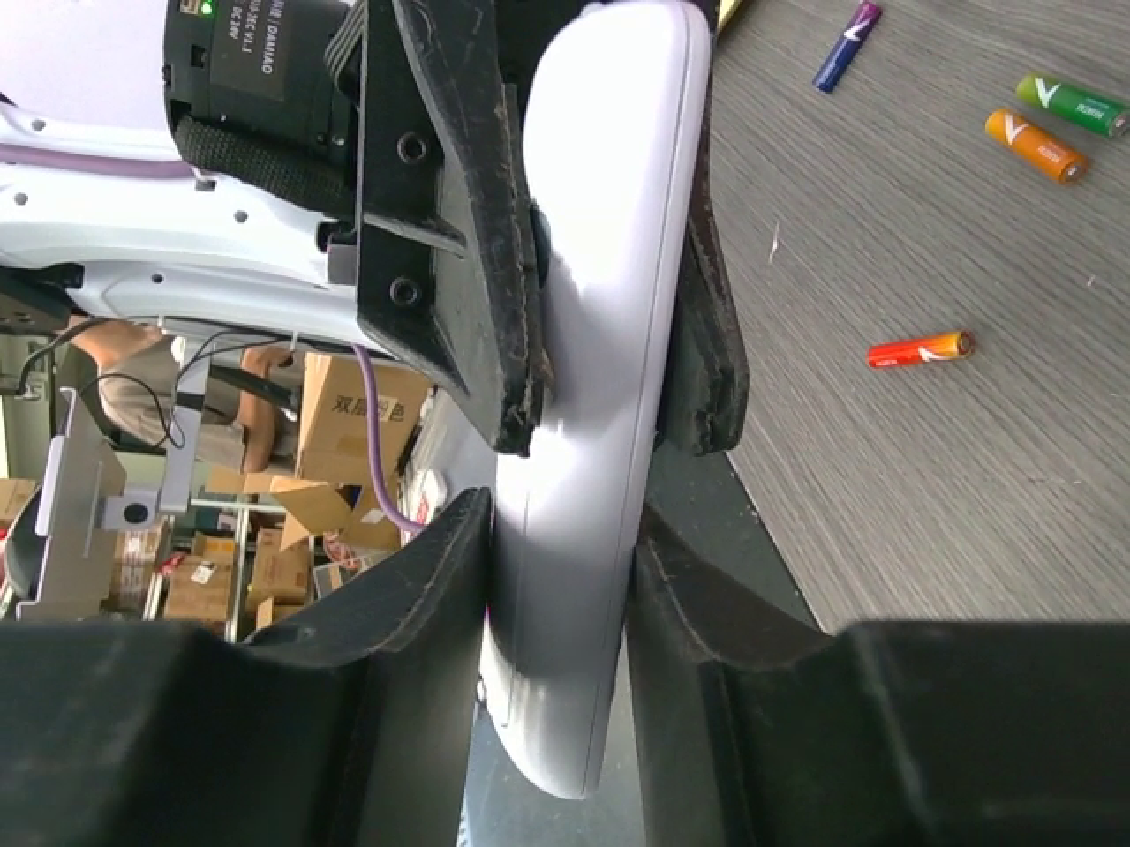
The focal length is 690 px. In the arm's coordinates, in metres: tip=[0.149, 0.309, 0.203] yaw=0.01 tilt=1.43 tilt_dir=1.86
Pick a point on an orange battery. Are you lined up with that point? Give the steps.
Orange battery: at (1010, 127)
Spot straight below the gripper: (1051, 577)
Error right in the image ≈ 0.033 m, after correcting for the viewing angle (in raw pixels, the point is left of the landing spot)
Error up in the image ≈ 0.163 m
Image right, in the arm's axes = (cos(yaw), sin(yaw)) = (cos(0.01), sin(0.01)) = (1.000, 0.010)
Image up, in the arm's axes = (-sin(yaw), cos(yaw)) = (-0.010, 1.000)
Move = error right × image right + error up × image up = 0.033 × (1.000, 0.010) + 0.163 × (-0.010, 1.000) = (0.031, 0.163) m
New position = tip + move = (0.149, 0.309) + (0.031, 0.163) = (0.180, 0.472) m
Length of the move = √(0.031² + 0.163²) = 0.166 m
Lined up (within 0.02 m)? 0.166 ≥ 0.02, so no
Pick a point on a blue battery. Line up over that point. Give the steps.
Blue battery: at (853, 36)
Spot straight below the gripper: (1051, 577)
Error right in the image ≈ -0.019 m
Error up in the image ≈ 0.266 m
Image right, in the arm's axes = (cos(yaw), sin(yaw)) = (cos(0.01), sin(0.01)) = (1.000, 0.010)
Image up, in the arm's axes = (-sin(yaw), cos(yaw)) = (-0.010, 1.000)
Move = error right × image right + error up × image up = -0.019 × (1.000, 0.010) + 0.266 × (-0.010, 1.000) = (-0.022, 0.266) m
New position = tip + move = (0.149, 0.309) + (-0.022, 0.266) = (0.127, 0.575) m
Length of the move = √((-0.022)² + 0.266²) = 0.267 m
Lined up before moving (within 0.02 m)? 0.267 ≥ 0.02, so no
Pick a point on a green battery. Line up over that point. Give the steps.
Green battery: at (1072, 104)
Spot straight below the gripper: (1051, 577)
Error right in the image ≈ 0.053 m
Error up in the image ≈ 0.155 m
Image right, in the arm's axes = (cos(yaw), sin(yaw)) = (cos(0.01), sin(0.01)) = (1.000, 0.010)
Image up, in the arm's axes = (-sin(yaw), cos(yaw)) = (-0.010, 1.000)
Move = error right × image right + error up × image up = 0.053 × (1.000, 0.010) + 0.155 × (-0.010, 1.000) = (0.051, 0.156) m
New position = tip + move = (0.149, 0.309) + (0.051, 0.156) = (0.200, 0.465) m
Length of the move = √(0.051² + 0.156²) = 0.164 m
Lined up before moving (within 0.02 m)? 0.164 ≥ 0.02, so no
